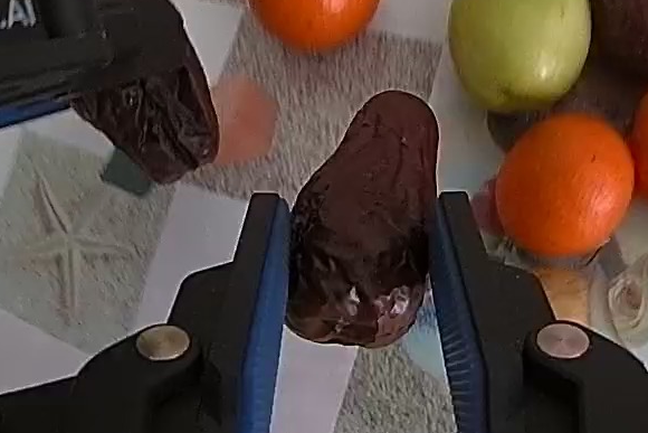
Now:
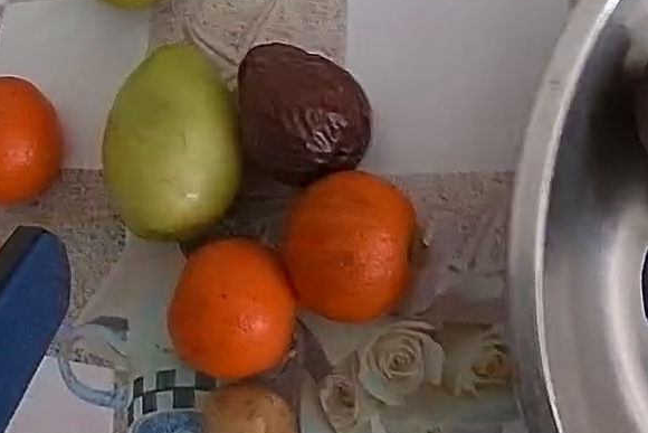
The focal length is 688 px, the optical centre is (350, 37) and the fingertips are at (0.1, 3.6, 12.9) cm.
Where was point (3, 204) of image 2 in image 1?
[301, 50]
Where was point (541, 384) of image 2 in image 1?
out of view
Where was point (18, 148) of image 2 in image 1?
out of view
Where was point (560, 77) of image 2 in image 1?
out of view
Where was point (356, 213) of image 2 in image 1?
out of view
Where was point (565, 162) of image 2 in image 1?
out of view
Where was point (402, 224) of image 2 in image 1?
out of view
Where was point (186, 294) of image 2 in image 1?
[531, 162]
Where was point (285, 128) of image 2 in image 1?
[647, 22]
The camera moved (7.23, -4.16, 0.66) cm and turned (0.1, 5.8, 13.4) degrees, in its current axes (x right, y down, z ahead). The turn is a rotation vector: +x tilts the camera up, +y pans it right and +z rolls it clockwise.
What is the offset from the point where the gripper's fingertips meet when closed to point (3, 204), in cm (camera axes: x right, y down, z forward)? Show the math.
Same point in image 1: (301, 50)
Lens distortion: too large to triangulate
Estimated depth ≈ 18.2 cm
Right of the camera ≈ -10.3 cm
Down from the camera ≈ 5.0 cm
Offset = (right, down, depth) - fingertips = (-10.3, 5.0, 18.2) - (0.1, 3.6, 12.9) = (-10.4, 1.4, 5.3) cm
If I closed now, would that point be between the fingertips? no
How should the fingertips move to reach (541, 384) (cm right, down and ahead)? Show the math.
Same point in image 1: out of view, so can't triangulate
Estimated depth ≈ 12.5 cm
Right of the camera ≈ 3.9 cm
Down from the camera ≈ 7.1 cm
Offset = (right, down, depth) - fingertips = (3.9, 7.1, 12.5) - (0.1, 3.6, 12.9) = (3.8, 3.5, -0.4) cm
If I closed now, would that point be between the fingertips? no
